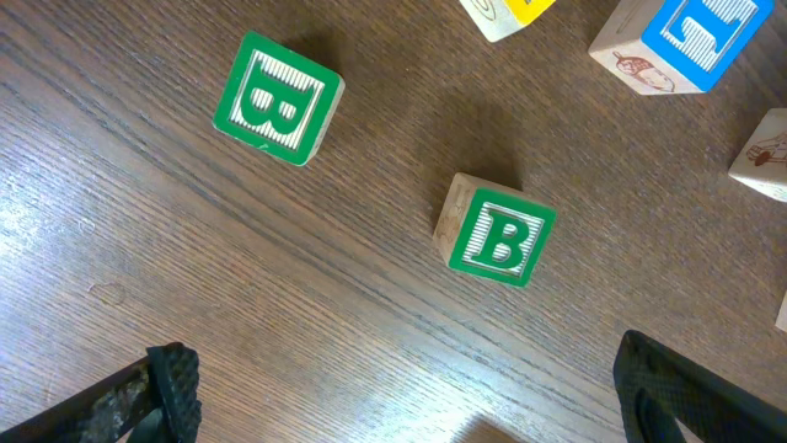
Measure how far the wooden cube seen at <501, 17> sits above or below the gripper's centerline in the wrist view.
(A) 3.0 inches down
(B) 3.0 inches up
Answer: B
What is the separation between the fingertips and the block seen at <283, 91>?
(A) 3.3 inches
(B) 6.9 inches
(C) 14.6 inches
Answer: A
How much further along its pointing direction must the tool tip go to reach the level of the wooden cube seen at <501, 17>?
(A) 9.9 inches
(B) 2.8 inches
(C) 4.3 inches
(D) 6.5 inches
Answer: B
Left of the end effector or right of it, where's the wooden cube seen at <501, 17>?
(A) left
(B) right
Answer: B
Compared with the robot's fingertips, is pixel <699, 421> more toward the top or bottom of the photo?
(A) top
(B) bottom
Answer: B
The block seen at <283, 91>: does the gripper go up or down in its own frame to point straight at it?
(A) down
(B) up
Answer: B
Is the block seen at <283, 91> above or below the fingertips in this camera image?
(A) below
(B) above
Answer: B
